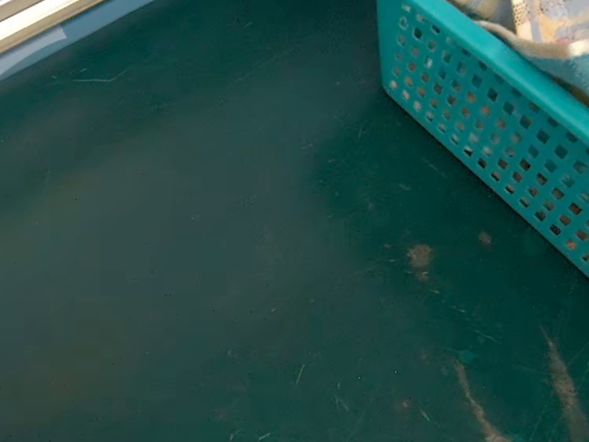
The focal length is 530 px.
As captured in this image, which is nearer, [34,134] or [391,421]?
[391,421]

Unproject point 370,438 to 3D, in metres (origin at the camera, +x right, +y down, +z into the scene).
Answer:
(0.035, 0.101, 0.279)

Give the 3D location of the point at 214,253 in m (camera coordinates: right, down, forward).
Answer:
(-0.050, 0.018, 0.312)

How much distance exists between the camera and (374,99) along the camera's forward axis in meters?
0.37

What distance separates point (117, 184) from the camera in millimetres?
326

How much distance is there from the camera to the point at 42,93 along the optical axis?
351 mm

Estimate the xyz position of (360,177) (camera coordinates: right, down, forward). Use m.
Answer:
(0.038, -0.026, 0.344)

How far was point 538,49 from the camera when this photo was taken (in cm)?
25.9

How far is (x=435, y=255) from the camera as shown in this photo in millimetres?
325

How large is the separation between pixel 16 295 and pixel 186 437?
0.411ft

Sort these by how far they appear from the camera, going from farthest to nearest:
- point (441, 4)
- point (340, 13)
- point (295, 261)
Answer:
point (340, 13), point (295, 261), point (441, 4)

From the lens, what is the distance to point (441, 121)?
1.107 feet

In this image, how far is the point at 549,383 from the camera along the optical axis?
300mm

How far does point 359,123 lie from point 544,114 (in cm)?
11.6

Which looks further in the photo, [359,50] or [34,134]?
[359,50]

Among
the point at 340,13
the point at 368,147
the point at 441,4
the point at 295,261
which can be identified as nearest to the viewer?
the point at 441,4

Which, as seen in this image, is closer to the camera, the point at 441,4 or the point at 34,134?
the point at 441,4

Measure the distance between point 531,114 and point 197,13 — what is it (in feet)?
0.79

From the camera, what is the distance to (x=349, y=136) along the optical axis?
356 mm

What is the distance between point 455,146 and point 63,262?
246mm

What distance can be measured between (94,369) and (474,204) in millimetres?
239

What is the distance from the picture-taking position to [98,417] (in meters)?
0.27

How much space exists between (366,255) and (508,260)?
79mm
